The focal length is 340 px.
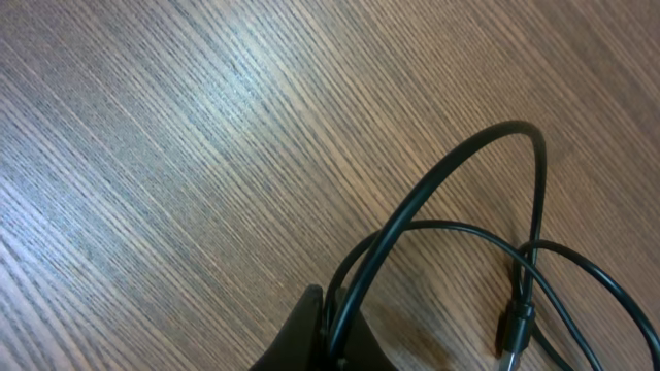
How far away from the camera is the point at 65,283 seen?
0.452 feet

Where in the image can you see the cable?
(422, 192)

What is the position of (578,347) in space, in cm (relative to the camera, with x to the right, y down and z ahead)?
(11.9, 7.7, 15.9)

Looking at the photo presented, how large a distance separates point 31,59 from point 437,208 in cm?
18.5

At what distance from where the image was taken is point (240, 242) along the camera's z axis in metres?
0.145

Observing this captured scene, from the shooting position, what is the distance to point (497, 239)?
0.149 meters

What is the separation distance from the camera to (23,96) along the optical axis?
13.7cm

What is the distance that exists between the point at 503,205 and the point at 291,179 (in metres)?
0.099

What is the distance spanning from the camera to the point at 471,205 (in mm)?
154

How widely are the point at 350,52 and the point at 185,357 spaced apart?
0.151 metres

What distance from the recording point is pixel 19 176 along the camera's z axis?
137mm

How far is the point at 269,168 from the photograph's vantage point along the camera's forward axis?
0.146 meters

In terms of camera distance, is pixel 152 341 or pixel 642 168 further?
pixel 642 168

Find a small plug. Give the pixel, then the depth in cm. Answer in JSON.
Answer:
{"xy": [516, 331], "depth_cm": 15.0}

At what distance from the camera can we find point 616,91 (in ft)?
0.532

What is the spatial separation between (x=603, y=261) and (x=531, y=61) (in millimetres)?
103

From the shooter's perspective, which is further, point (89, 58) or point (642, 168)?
point (642, 168)

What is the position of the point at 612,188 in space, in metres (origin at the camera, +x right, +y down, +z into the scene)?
(0.137, 0.001, 0.161)
